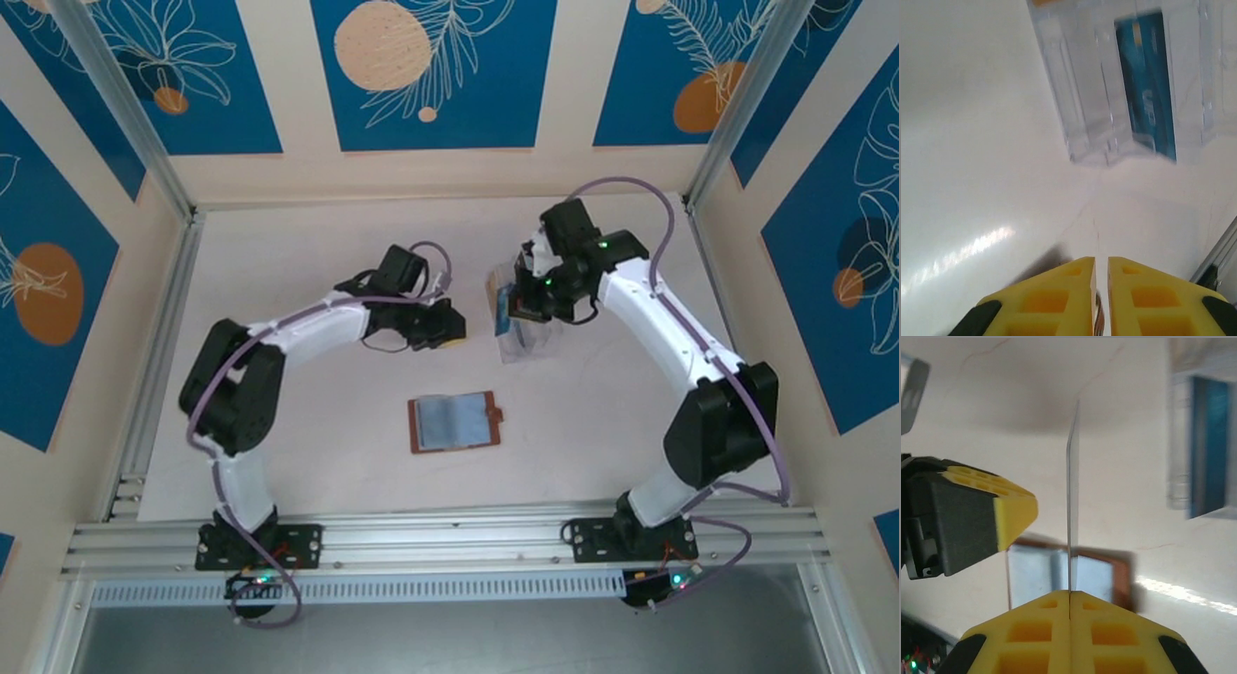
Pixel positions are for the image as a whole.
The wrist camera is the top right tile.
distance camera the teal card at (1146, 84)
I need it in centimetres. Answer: around 17.2 cm
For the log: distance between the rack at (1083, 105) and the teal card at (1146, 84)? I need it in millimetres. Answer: around 52 mm
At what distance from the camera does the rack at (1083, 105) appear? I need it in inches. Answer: around 8.0 in
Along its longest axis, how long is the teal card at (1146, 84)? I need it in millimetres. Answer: around 84 mm
